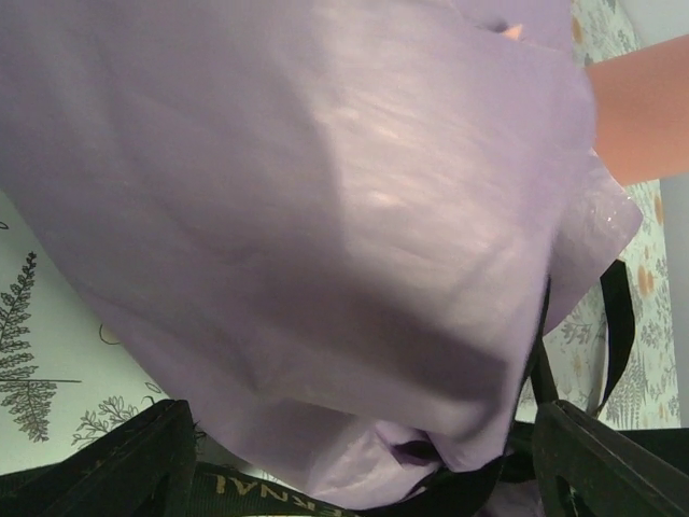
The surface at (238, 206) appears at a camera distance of 3.8 in.
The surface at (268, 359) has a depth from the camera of 4.7 in.
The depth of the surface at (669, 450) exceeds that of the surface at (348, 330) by 1.5 in.
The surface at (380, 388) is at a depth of 4.6 in.
